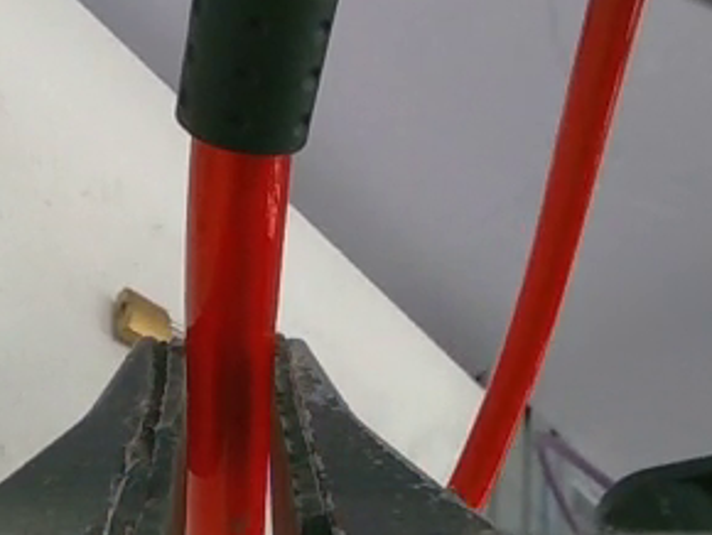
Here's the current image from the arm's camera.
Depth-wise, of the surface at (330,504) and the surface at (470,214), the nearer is the surface at (330,504).
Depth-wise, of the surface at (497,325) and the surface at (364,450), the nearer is the surface at (364,450).
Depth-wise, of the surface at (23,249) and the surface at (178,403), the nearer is the surface at (178,403).
